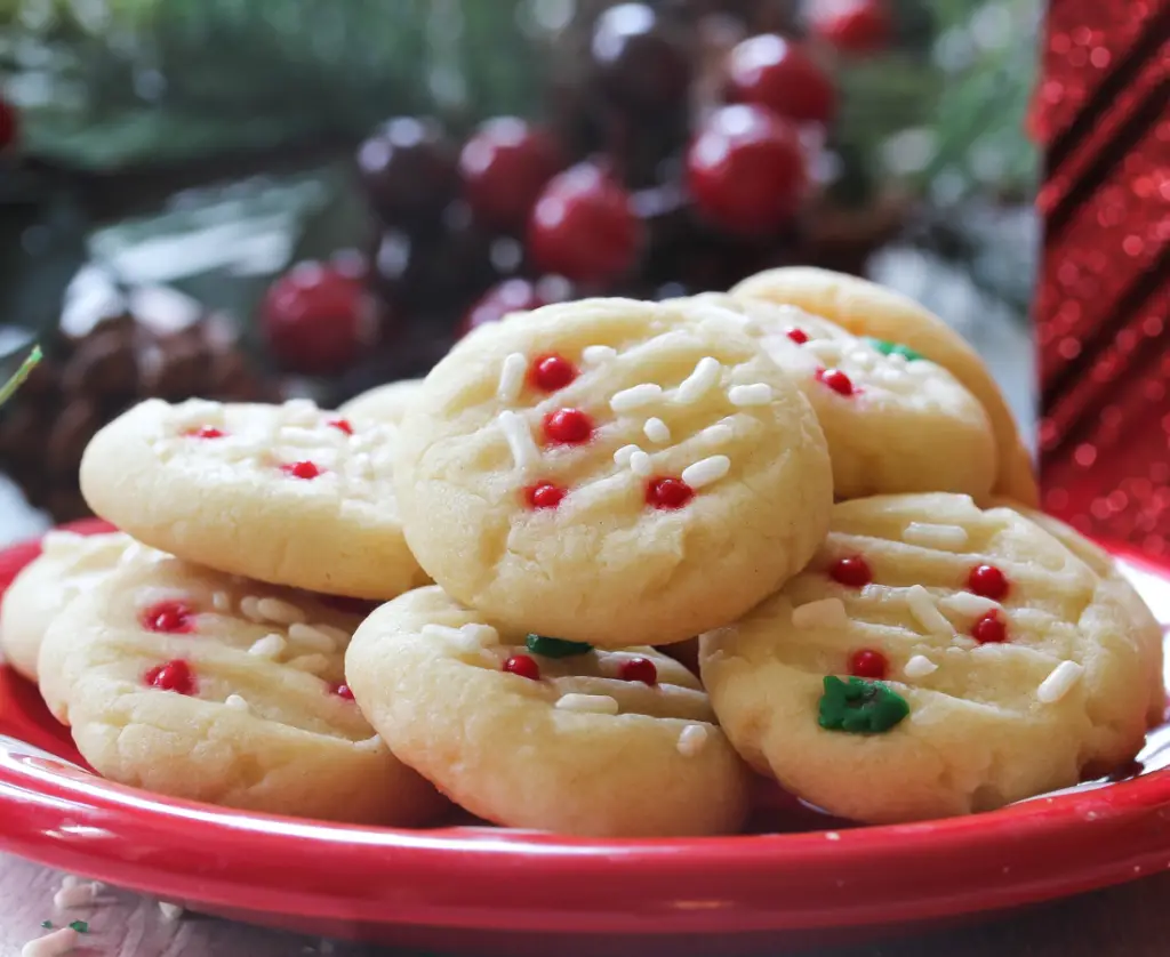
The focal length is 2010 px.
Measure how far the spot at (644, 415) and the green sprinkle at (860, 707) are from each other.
roughly 3.7cm

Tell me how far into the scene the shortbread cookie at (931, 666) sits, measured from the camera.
19.8cm.

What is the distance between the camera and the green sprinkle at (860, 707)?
I'd estimate 19.3cm.

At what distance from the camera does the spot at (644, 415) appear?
The camera is 20.5cm from the spot at (644, 415).

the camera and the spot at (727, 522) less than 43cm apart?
yes

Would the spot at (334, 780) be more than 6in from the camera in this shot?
yes

